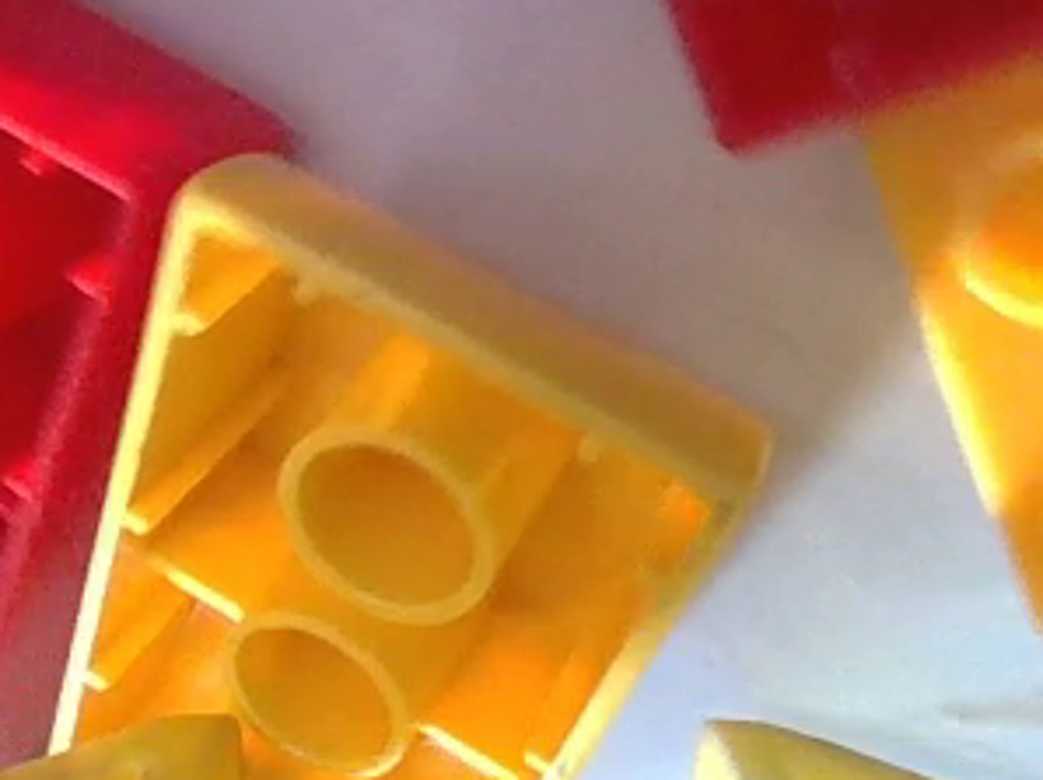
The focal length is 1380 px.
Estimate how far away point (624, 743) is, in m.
0.107
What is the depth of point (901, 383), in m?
0.090
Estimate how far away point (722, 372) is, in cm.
9.4
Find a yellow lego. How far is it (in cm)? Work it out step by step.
Position in the image: (411, 512)
Endpoints: (120, 454), (582, 751)
Apparent size = sqrt((582 - 120)^2 + (751 - 454)^2) = 549 px
Real size ≈ 3.3 cm
Depth = focal length * real size / apparent size = 1380 * 3.3 / 549 = 8.3 cm
